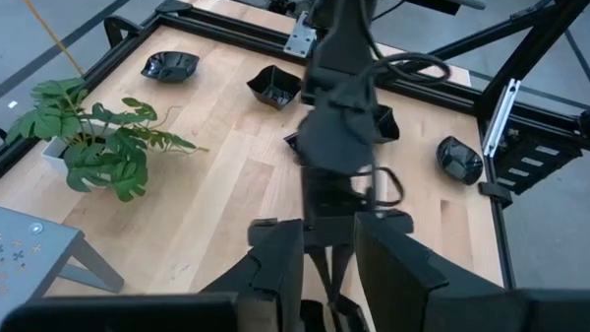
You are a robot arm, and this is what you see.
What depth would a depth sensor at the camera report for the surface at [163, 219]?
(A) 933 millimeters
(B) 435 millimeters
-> (B) 435 millimeters
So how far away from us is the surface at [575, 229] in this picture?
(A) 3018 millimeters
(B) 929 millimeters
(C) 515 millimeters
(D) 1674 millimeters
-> (D) 1674 millimeters
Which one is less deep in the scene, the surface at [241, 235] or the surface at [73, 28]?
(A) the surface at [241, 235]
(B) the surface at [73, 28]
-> (A) the surface at [241, 235]
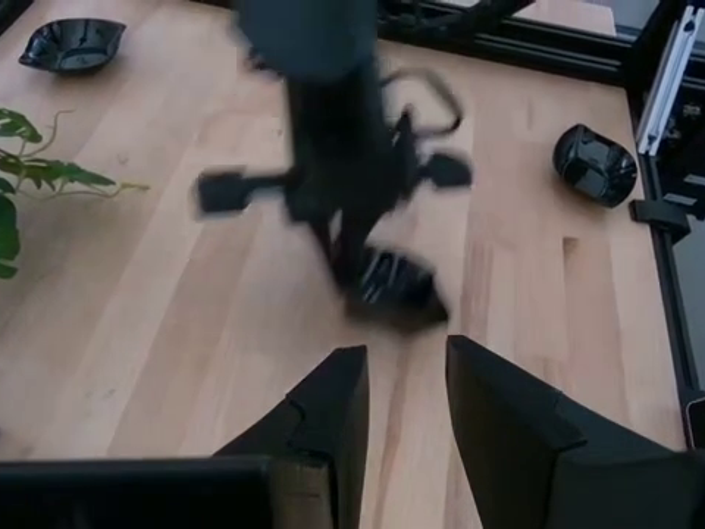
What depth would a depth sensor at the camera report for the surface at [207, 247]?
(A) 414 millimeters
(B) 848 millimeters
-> (A) 414 millimeters
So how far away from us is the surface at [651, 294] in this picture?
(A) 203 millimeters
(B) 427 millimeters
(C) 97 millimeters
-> (B) 427 millimeters
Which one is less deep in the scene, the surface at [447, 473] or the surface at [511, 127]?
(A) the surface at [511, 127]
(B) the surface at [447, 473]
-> (B) the surface at [447, 473]
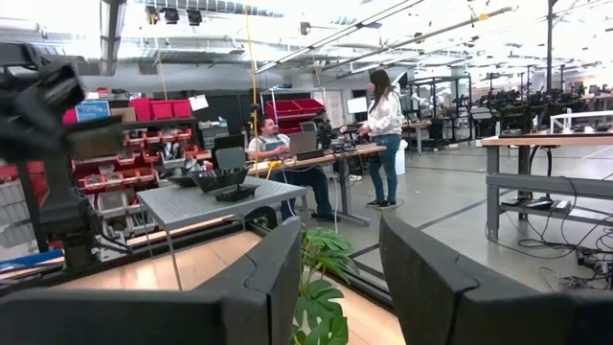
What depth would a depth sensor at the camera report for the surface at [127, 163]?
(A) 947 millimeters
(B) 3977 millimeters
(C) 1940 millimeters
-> (C) 1940 millimeters
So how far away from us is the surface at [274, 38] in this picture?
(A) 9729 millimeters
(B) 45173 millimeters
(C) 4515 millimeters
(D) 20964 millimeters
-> (C) 4515 millimeters
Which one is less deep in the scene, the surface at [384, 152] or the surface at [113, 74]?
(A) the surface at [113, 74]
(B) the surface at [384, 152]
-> (B) the surface at [384, 152]
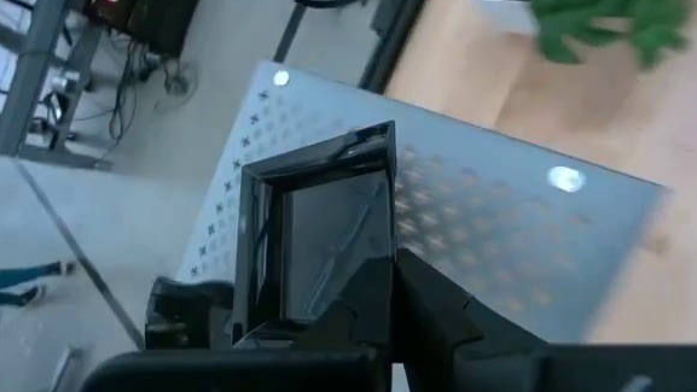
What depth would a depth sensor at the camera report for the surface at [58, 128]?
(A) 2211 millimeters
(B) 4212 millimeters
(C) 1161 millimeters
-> (A) 2211 millimeters
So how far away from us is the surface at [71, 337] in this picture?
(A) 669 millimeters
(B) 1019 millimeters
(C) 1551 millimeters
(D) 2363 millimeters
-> (D) 2363 millimeters
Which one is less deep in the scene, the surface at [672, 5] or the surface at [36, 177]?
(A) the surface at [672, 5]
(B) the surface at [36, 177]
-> (A) the surface at [672, 5]
